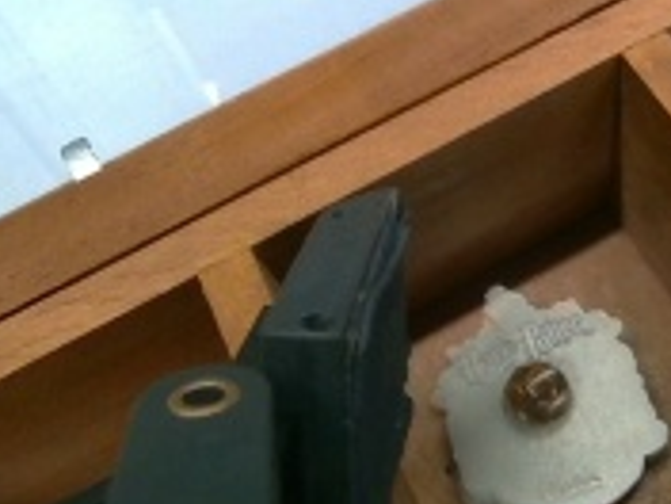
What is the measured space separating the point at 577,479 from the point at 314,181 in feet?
0.211

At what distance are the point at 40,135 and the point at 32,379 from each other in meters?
0.089

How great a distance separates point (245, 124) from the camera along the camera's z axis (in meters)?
0.122

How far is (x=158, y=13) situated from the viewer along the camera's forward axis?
0.640 ft

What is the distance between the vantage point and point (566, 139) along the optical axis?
11.9cm

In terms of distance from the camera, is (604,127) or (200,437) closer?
(200,437)

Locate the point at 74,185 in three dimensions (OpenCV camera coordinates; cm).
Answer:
(-3.7, -1.0, 12.7)

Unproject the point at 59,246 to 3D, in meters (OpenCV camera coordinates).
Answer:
(-0.037, -0.001, 0.119)

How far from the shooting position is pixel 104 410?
0.128m

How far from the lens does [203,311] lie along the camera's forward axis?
0.381ft

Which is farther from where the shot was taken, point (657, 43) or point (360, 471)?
point (657, 43)

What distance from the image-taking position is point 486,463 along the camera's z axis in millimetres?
134

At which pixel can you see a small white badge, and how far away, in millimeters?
(547, 414), 132 millimeters

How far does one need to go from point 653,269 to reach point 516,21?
0.054 metres

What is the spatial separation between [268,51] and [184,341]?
84 mm

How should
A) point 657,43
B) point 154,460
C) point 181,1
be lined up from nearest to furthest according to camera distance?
point 154,460, point 657,43, point 181,1

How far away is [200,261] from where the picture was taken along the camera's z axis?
110 mm

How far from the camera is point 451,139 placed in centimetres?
10.8
